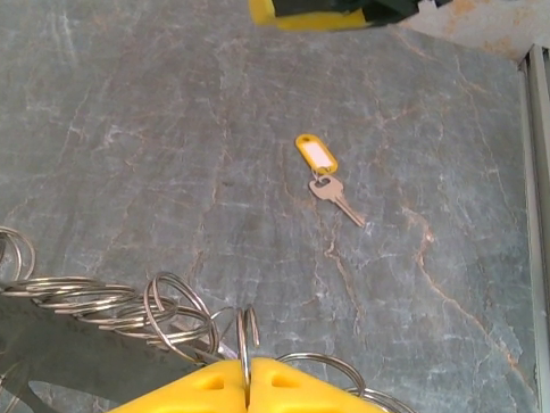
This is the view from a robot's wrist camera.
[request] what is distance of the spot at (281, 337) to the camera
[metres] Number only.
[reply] 0.263
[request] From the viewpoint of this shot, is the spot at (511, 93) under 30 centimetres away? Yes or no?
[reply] no
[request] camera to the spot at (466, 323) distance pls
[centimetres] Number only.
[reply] 29.5
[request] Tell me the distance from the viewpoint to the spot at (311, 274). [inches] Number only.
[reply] 11.7
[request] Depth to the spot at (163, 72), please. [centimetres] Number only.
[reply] 41.7
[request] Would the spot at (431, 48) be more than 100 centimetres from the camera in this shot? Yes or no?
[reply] no
